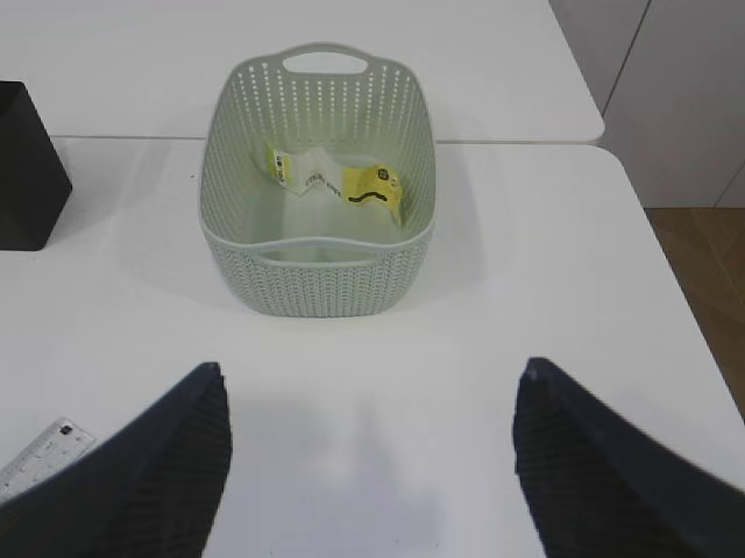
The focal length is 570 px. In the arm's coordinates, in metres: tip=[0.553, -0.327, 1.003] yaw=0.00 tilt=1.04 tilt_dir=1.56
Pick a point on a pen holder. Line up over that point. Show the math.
Pen holder: at (29, 163)
Where the gripper would land: (354, 552)
Offset right in the picture ≈ -0.236 m
Offset up in the picture ≈ 0.251 m
Picture right, in the arm's axes = (cos(yaw), sin(yaw)) = (cos(0.00), sin(0.00)) = (1.000, 0.000)
Picture up, in the arm's axes = (-sin(yaw), cos(yaw)) = (0.000, 1.000)
Move = offset right × picture right + offset up × picture up = -0.236 × (1.000, 0.000) + 0.251 × (0.000, 1.000) = (-0.236, 0.251) m
Target = tip + move = (0.553, -0.327) + (-0.236, 0.251) = (0.317, -0.076) m
Distance to move = √((-0.236)² + 0.251²) = 0.345 m
Already lined up (within 0.02 m)? 0.345 ≥ 0.02, so no
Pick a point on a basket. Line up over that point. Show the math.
Basket: at (320, 267)
Where the gripper would land: (354, 552)
Offset right in the picture ≈ -0.022 m
Offset up in the picture ≈ 0.146 m
Picture right, in the arm's axes = (cos(yaw), sin(yaw)) = (cos(0.00), sin(0.00)) = (1.000, 0.000)
Picture up, in the arm's axes = (-sin(yaw), cos(yaw)) = (0.000, 1.000)
Move = offset right × picture right + offset up × picture up = -0.022 × (1.000, 0.000) + 0.146 × (0.000, 1.000) = (-0.022, 0.146) m
Target = tip + move = (0.553, -0.327) + (-0.022, 0.146) = (0.531, -0.181) m
Distance to move = √((-0.022)² + 0.146²) = 0.148 m
Already lined up (within 0.02 m)? 0.148 ≥ 0.02, so no
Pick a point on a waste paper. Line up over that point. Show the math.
Waste paper: at (373, 190)
Where the gripper would land: (354, 552)
Offset right in the picture ≈ 0.014 m
Offset up in the picture ≈ 0.270 m
Picture right, in the arm's axes = (cos(yaw), sin(yaw)) = (cos(0.00), sin(0.00)) = (1.000, 0.000)
Picture up, in the arm's axes = (-sin(yaw), cos(yaw)) = (0.000, 1.000)
Move = offset right × picture right + offset up × picture up = 0.014 × (1.000, 0.000) + 0.270 × (0.000, 1.000) = (0.014, 0.270) m
Target = tip + move = (0.553, -0.327) + (0.014, 0.270) = (0.567, -0.057) m
Distance to move = √(0.014² + 0.270²) = 0.270 m
Already lined up (within 0.02 m)? 0.270 ≥ 0.02, so no
